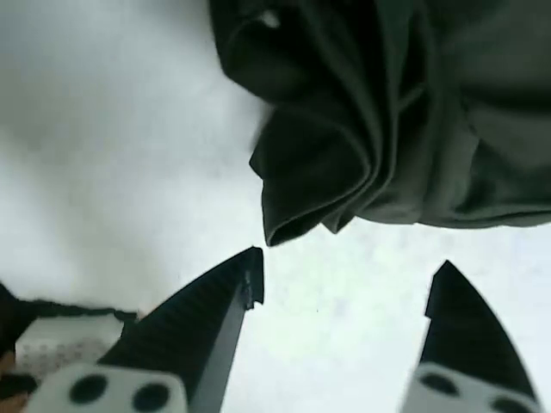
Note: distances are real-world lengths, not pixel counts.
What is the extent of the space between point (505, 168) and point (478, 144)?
0.049ft

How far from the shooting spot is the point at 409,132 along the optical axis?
13.7cm

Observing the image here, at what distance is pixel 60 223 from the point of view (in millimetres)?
186

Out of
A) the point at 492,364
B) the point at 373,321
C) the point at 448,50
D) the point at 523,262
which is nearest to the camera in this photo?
the point at 492,364

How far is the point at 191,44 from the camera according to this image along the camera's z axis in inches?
5.54

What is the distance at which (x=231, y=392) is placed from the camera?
238 mm

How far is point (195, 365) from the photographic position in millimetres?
82

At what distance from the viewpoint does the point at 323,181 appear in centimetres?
13.8

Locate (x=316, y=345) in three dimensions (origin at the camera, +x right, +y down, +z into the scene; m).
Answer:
(0.017, 0.076, 0.212)

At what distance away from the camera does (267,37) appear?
127 millimetres

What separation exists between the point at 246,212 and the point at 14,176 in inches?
4.18

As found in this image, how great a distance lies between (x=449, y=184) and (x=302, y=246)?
6.9 cm

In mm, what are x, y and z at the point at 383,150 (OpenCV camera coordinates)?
(34, -20, 134)

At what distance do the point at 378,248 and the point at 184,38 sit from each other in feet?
0.386

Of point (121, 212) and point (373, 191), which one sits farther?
point (121, 212)

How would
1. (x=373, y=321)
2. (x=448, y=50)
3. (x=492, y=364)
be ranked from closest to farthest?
(x=492, y=364), (x=448, y=50), (x=373, y=321)

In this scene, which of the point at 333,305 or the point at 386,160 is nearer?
the point at 386,160

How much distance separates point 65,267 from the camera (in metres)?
0.199

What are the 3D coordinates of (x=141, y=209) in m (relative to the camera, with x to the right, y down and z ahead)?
(-0.066, 0.001, 0.178)

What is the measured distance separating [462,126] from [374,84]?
0.036 m

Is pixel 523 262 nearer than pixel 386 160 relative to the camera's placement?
No

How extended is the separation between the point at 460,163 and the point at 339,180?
0.045 m

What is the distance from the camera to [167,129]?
15.7 centimetres
